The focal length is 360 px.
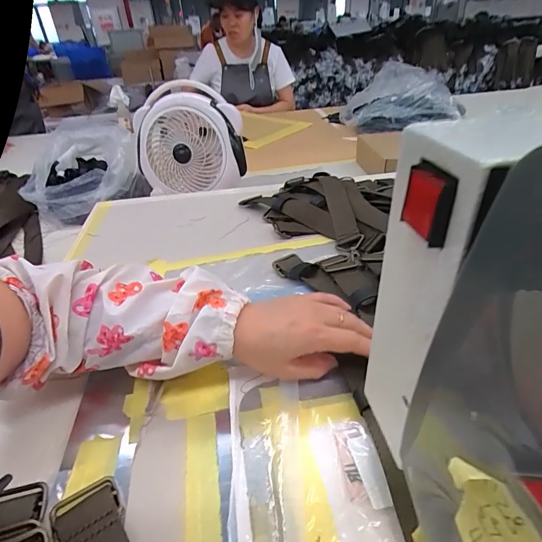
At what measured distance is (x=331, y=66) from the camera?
210.0 centimetres

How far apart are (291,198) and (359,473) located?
0.45 m

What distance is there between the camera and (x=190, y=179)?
2.607 ft

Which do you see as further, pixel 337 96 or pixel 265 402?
pixel 337 96

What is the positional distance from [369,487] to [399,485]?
0.071 feet

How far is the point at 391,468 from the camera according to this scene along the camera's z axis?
0.795ft

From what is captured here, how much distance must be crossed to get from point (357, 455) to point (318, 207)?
15.42 inches

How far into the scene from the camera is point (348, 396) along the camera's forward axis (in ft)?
1.01

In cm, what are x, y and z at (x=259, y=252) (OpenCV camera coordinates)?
(-1.7, -2.6, 52.3)

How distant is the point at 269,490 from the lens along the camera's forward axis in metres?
0.25

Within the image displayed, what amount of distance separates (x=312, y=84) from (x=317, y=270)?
2149mm

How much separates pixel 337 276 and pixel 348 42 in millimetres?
1925

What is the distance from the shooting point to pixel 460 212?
0.290 ft

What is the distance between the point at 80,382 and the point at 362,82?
2338 mm

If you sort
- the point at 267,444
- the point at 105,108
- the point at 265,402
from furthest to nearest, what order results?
the point at 105,108 → the point at 265,402 → the point at 267,444

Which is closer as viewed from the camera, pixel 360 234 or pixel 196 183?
pixel 360 234

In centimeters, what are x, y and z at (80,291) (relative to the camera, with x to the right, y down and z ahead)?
(-16.2, 1.8, 31.1)

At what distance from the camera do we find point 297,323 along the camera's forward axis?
0.961 ft

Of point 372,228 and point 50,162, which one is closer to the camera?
point 372,228

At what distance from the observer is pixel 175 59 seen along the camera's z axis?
245.8 cm

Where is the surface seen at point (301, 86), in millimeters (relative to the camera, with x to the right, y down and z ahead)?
(190, -1152, 2270)

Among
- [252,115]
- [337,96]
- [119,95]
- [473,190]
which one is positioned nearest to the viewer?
[473,190]

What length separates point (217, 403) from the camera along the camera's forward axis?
0.32 metres
